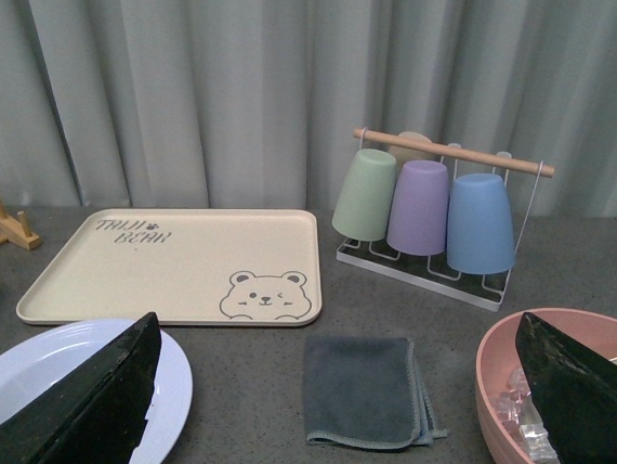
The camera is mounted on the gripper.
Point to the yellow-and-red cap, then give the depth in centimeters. No yellow-and-red cap in view, so I can't say.
Where in the image do you see the cup stand, and how far from the camera (in centimeters)? column 416, row 275, 60.6 cm
